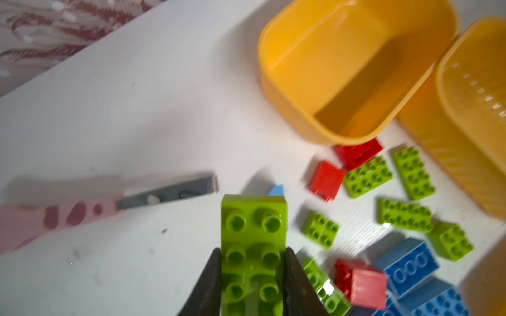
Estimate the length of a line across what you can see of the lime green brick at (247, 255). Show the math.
Real size ≈ 2.9 cm
Edges: (220, 255), (283, 255)
Size in pixels = 283 - 220 = 63 px
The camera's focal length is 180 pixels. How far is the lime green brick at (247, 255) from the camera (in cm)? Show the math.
Depth = focal length * real size / size in pixels = 180 * 2.9 / 63 = 8.3 cm
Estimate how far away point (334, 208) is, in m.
0.231
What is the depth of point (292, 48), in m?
0.260
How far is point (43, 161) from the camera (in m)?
0.219
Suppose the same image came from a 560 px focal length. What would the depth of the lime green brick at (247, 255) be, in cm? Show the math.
Depth = focal length * real size / size in pixels = 560 * 2.9 / 63 = 25.8 cm
